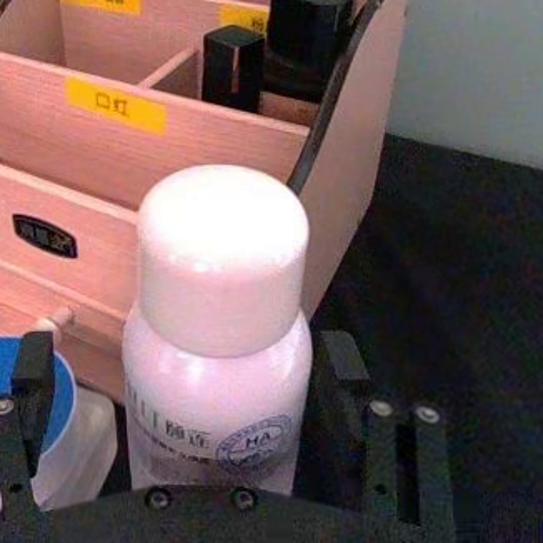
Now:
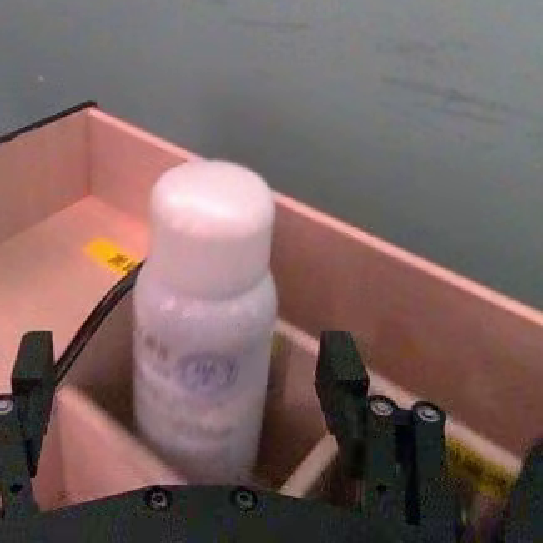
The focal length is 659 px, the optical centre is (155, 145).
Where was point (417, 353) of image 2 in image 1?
hidden
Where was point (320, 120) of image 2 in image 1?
out of view
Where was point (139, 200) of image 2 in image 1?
out of view
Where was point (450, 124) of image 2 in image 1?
out of view
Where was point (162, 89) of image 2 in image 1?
out of view
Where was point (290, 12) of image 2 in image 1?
out of view
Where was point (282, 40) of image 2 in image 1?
out of view
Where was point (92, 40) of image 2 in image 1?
out of view
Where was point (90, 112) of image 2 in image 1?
out of view
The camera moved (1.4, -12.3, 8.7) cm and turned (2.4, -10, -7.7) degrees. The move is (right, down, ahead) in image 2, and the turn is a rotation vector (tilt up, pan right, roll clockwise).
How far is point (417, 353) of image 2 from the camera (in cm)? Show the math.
In image 1: hidden, so can't triangulate
Estimated depth: about 25.3 cm
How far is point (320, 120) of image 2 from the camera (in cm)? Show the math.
In image 1: out of view, so can't triangulate
Estimated depth: about 36.3 cm
